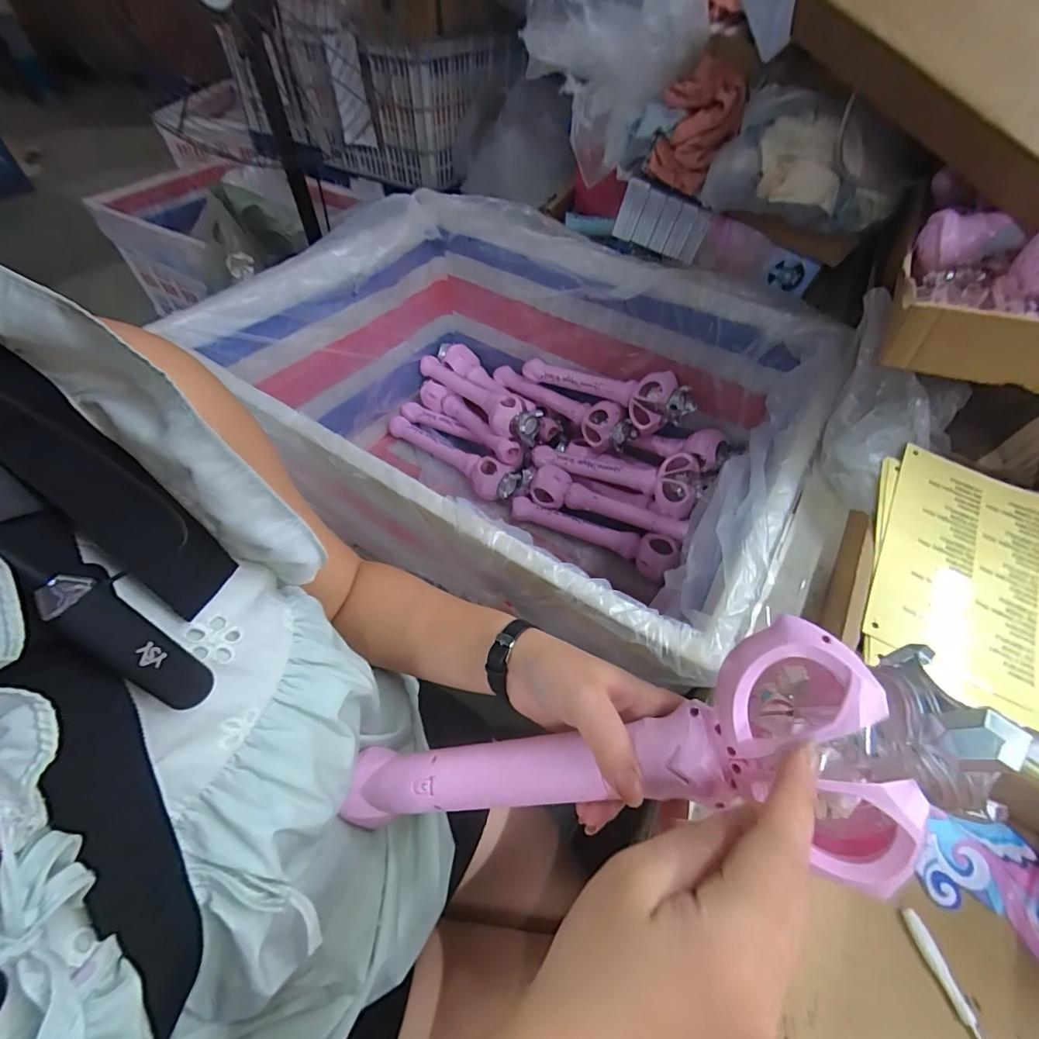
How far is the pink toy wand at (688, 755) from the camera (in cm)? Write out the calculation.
Opposite edges: (355, 760), (926, 839)
Actual span: about 32.3 cm
Apparent span = sqrt((926 - 355)^2 + (839 - 760)^2) = 576 px
Focal length: about 460 px
Depth = focal length * actual span / apparent span = 460 * 32.3 / 576 = 25.8 cm
